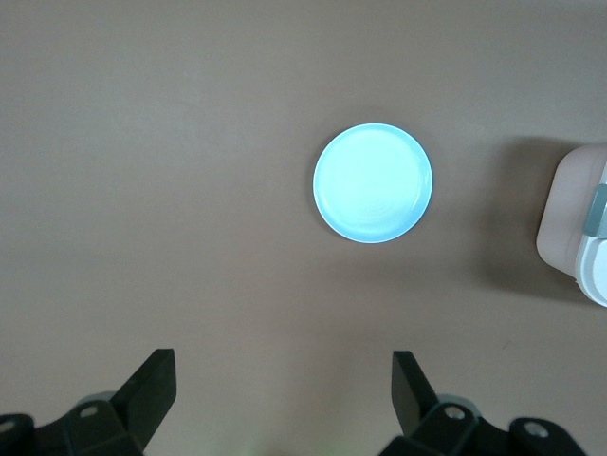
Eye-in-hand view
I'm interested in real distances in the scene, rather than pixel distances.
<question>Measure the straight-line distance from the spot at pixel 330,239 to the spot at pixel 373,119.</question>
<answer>20 centimeters.</answer>
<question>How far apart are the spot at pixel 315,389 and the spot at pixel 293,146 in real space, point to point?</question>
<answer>42 centimeters.</answer>
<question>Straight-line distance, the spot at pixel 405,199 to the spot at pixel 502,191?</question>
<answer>16 centimeters.</answer>
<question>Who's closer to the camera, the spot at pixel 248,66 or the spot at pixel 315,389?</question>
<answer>The spot at pixel 248,66.</answer>
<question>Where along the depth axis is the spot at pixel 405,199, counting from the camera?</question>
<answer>59 centimeters.</answer>
